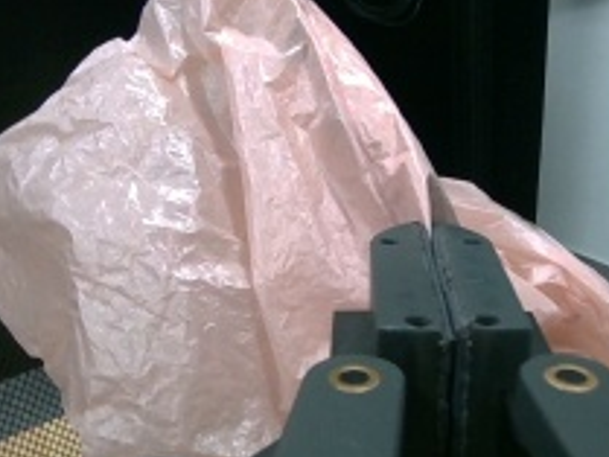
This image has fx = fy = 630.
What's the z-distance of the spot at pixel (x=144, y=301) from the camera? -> 13.8 cm
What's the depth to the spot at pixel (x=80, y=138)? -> 17.1 cm
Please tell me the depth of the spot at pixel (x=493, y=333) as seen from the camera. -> 7.7 cm
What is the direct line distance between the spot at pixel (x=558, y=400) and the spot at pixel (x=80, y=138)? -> 14.2 cm
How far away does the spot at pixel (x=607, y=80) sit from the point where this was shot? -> 161.3 cm
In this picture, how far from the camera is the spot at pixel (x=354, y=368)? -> 7.1 cm
